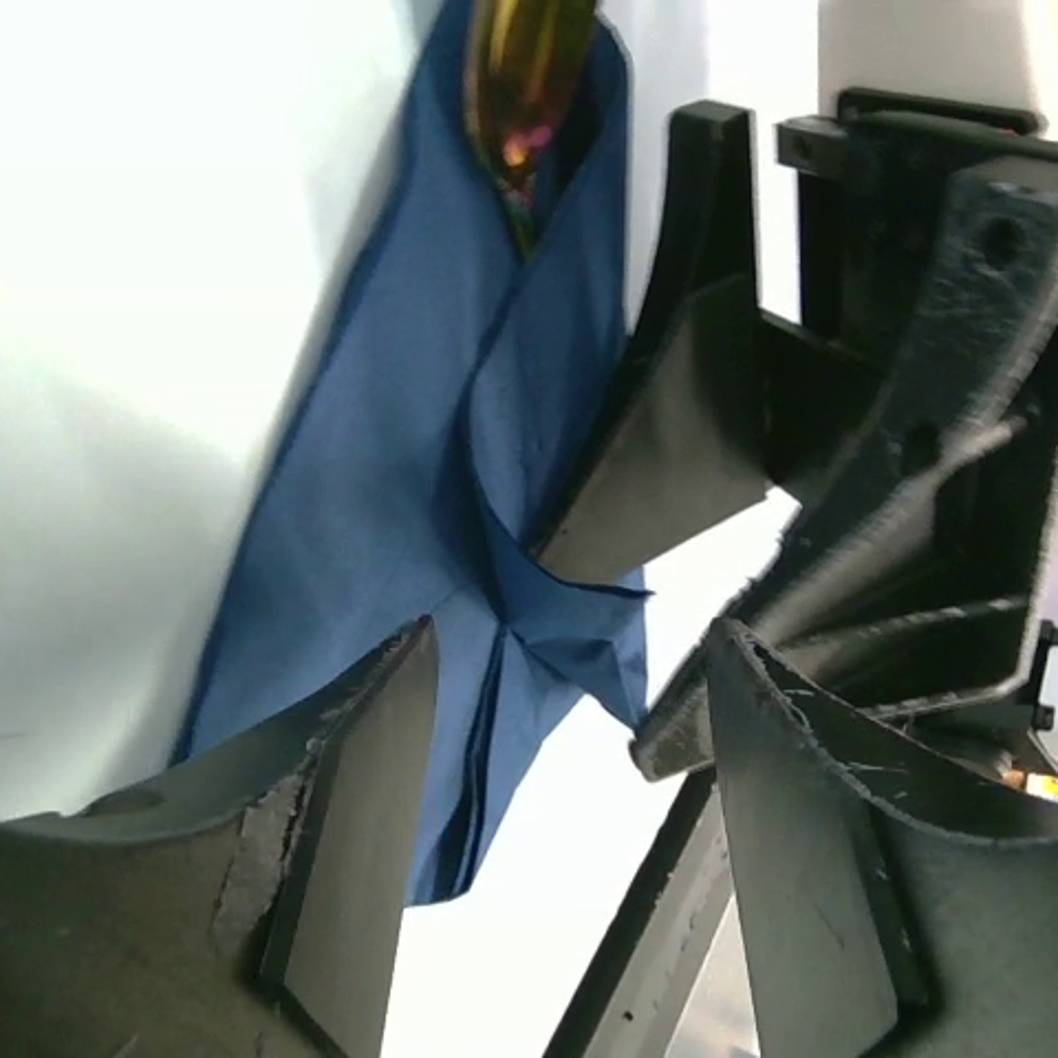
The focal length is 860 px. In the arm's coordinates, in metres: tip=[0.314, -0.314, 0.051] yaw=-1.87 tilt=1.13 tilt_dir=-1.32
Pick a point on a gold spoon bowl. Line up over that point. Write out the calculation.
Gold spoon bowl: at (525, 67)
Going straight down, the gripper lands at: (372, 585)
Error right in the picture: about 0.047 m
Error up in the picture: about 0.094 m
Picture right, in the arm's axes = (cos(yaw), sin(yaw)) = (cos(-1.87), sin(-1.87)) = (-0.295, -0.956)
Picture up, in the arm's axes = (-sin(yaw), cos(yaw)) = (0.956, -0.295)
Move = error right * picture right + error up * picture up = 0.047 * (-0.295, -0.956) + 0.094 * (0.956, -0.295) = (0.076, -0.073) m
Target = tip + move = (0.314, -0.314) + (0.076, -0.073) = (0.390, -0.387) m
Distance to move = sqrt(0.076^2 + (-0.073)^2) = 0.105 m
Lined up already (within 0.02 m)? 0.105 >= 0.02, so no
